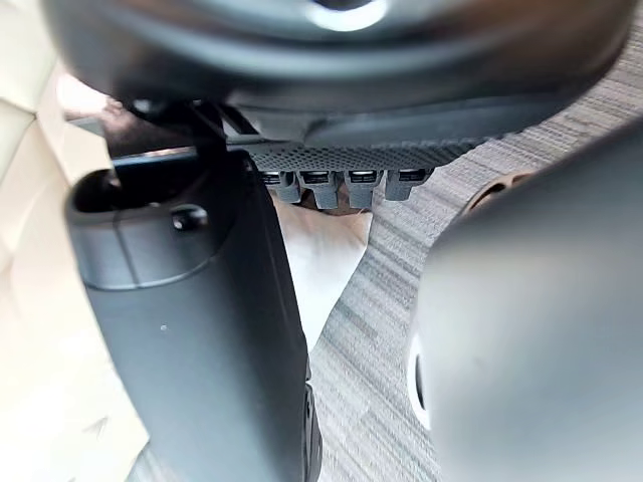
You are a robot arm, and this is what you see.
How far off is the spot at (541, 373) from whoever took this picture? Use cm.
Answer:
Seen from the camera, the spot at (541, 373) lies at a depth of 3.6 cm.
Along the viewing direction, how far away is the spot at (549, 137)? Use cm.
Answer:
The depth of the spot at (549, 137) is 56.2 cm.
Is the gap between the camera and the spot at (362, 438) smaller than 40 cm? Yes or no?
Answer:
no
